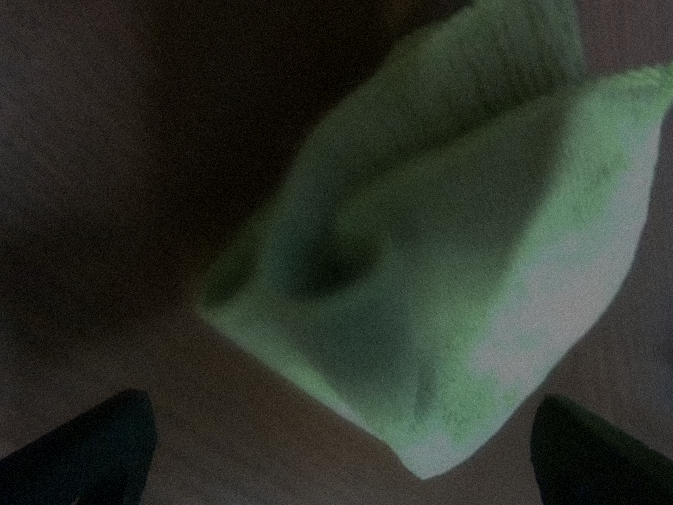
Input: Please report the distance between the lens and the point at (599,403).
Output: Approx. 36.1 cm
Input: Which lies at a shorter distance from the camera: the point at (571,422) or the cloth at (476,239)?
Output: The point at (571,422)
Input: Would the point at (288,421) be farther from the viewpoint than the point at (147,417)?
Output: Yes
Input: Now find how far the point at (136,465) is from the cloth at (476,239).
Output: Approx. 9.8 cm
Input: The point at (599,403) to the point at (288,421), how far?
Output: Approx. 30.8 cm
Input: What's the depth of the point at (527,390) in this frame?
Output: Approx. 19.0 cm
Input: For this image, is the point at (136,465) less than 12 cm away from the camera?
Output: Yes
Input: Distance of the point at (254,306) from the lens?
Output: Approx. 10.8 cm
